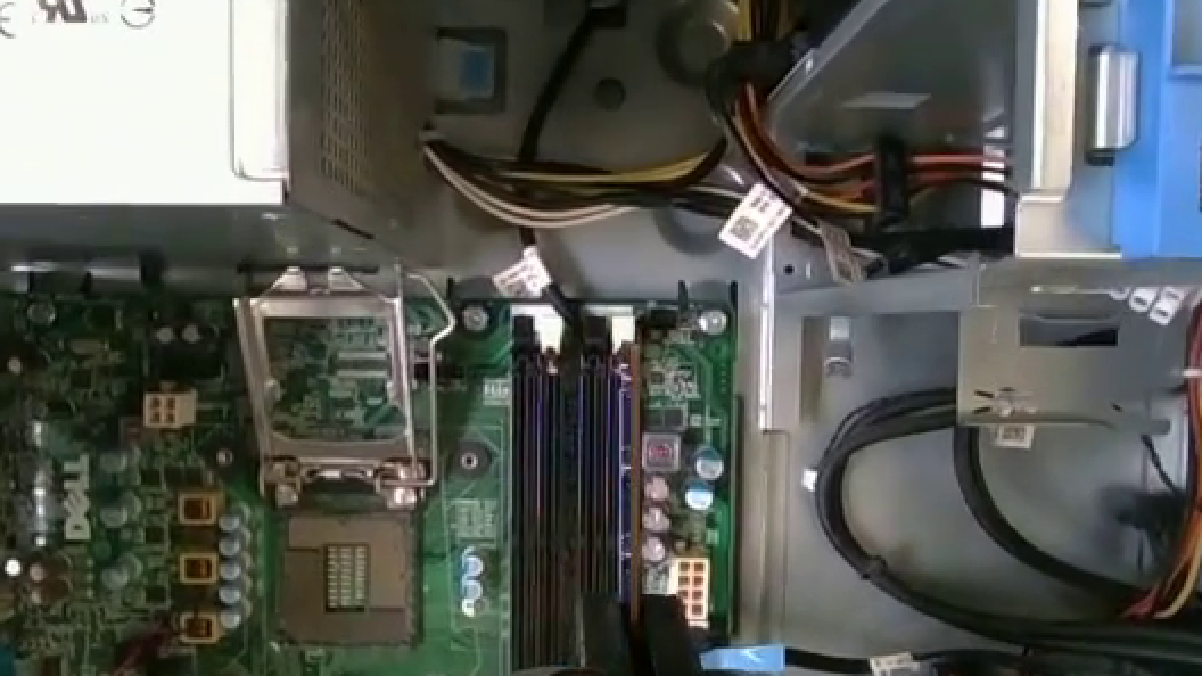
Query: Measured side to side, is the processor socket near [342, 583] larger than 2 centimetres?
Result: Yes.
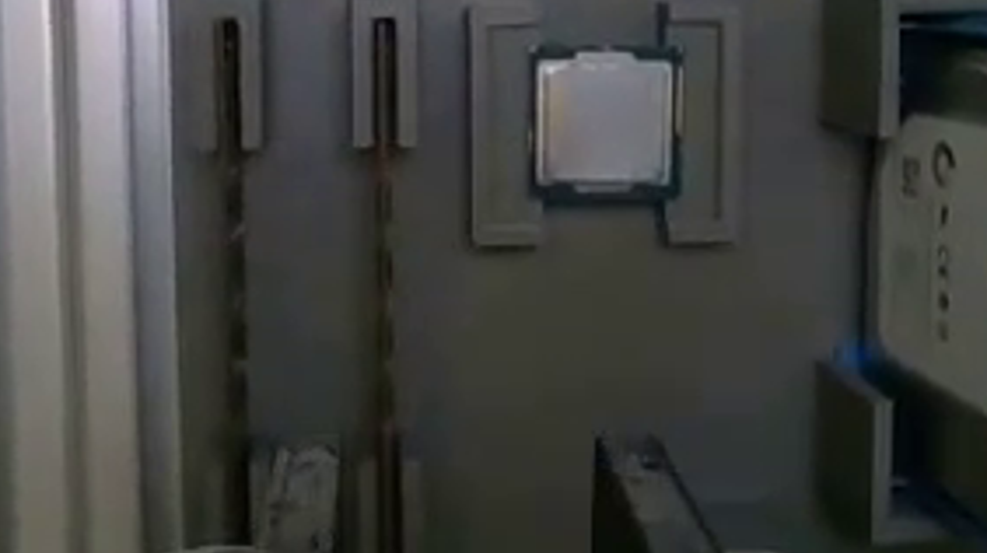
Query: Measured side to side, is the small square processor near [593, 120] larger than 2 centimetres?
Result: Yes.
